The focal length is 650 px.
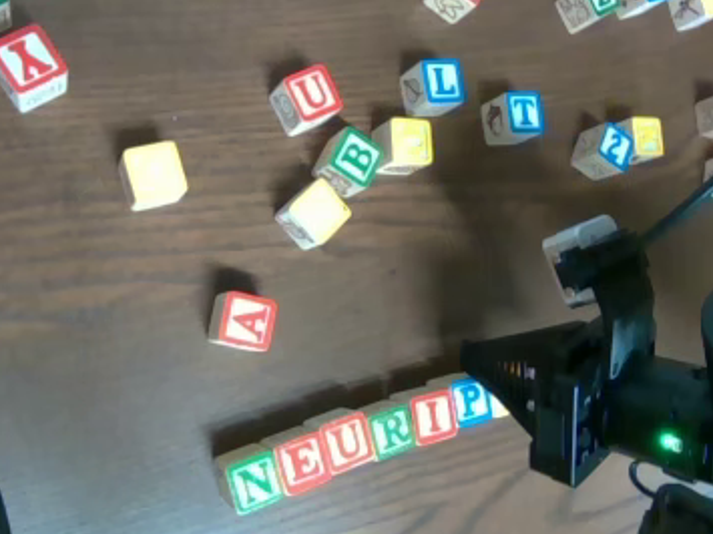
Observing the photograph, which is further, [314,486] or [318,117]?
[318,117]

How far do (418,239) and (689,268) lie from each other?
269 millimetres

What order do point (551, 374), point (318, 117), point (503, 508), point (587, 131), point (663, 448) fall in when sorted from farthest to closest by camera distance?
1. point (587, 131)
2. point (503, 508)
3. point (318, 117)
4. point (551, 374)
5. point (663, 448)

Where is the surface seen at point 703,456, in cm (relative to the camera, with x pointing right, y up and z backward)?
(16.6, -9.1, -31.8)

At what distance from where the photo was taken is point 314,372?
0.420 m

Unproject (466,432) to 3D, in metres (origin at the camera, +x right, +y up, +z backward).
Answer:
(0.077, -0.118, -0.463)

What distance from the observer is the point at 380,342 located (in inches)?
17.40

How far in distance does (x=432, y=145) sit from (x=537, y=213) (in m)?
0.102

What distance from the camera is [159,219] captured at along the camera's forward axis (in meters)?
0.388

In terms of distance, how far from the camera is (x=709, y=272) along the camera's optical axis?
0.587 meters

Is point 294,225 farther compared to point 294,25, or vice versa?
point 294,25

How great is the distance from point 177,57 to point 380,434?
0.872ft

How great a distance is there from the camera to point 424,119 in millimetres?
476

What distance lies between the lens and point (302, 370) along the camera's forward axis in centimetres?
41.6

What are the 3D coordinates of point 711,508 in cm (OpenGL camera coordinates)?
(4.5, -3.1, -8.3)

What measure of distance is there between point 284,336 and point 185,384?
6.9 centimetres

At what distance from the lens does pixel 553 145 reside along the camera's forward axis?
0.525 meters

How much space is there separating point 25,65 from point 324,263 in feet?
0.681

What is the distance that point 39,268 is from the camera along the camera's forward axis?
0.356 m

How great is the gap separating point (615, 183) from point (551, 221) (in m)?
0.077

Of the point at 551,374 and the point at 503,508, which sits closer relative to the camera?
the point at 551,374

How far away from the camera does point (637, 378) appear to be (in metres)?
0.346

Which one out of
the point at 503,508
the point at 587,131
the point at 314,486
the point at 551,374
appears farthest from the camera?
the point at 587,131
